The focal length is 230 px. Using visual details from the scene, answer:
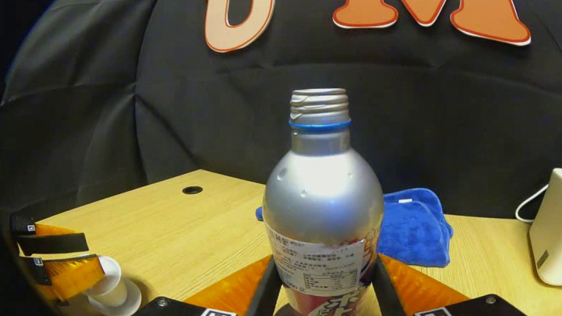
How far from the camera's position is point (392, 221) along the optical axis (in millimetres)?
342

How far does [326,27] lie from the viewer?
36.9 centimetres

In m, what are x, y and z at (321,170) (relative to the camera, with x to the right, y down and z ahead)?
(0.016, 0.006, 0.093)

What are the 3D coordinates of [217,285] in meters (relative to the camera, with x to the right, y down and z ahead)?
(-0.039, 0.079, 0.105)

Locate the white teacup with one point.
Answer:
[111, 292]

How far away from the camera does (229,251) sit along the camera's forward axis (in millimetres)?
325

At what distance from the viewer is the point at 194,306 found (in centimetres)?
7.6

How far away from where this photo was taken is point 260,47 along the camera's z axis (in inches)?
18.33

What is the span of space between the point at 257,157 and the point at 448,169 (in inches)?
17.37

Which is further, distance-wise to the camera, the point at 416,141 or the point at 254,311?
the point at 416,141

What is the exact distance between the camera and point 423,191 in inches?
14.89

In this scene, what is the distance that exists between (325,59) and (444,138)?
0.914 ft

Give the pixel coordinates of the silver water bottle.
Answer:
(323, 204)

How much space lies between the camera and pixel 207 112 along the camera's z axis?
63.6 cm

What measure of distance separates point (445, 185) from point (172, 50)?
907 mm

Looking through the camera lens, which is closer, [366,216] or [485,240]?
[366,216]

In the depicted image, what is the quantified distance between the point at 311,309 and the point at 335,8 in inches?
19.66

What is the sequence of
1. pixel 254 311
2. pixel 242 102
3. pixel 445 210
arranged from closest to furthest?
pixel 254 311, pixel 445 210, pixel 242 102

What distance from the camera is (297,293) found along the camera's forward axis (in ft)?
0.368
